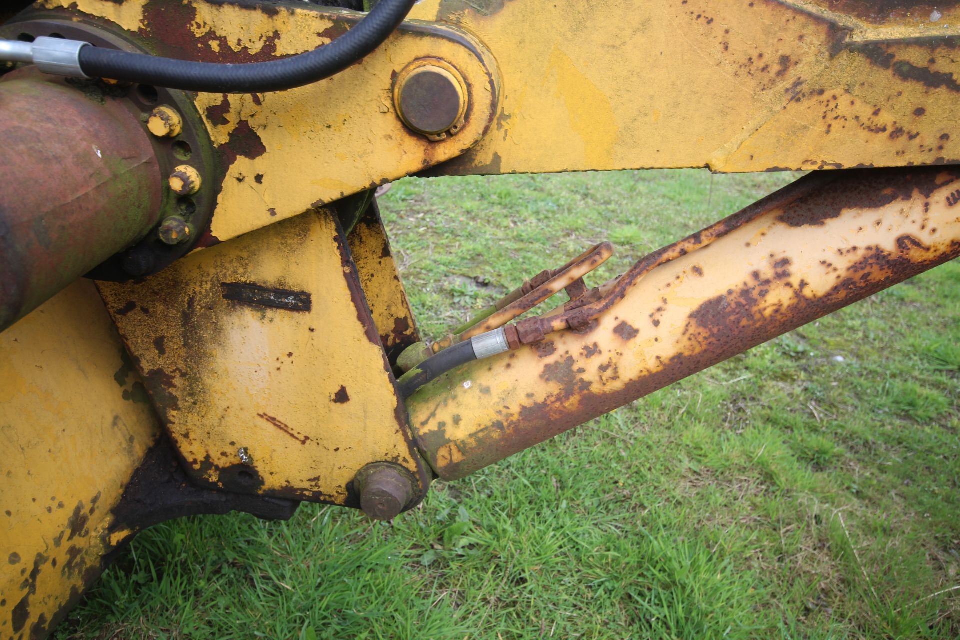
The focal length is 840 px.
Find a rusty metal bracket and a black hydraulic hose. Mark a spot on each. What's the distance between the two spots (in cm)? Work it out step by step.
Rusty metal bracket: at (268, 365), depth ≈ 86.0 cm
Black hydraulic hose: at (454, 359), depth ≈ 88.7 cm
Difference across the image ≈ 19.1 cm
Depth difference = 88.7 − 86.0 = 2.7 cm
Distance = √(difference across the image² + depth difference²) = √(19.1² + 2.7²) = 19.3 cm
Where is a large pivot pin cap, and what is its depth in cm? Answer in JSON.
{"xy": [431, 98], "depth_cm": 73.4}
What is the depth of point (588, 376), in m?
0.875
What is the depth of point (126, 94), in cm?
70.5
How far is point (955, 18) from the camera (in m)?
0.735
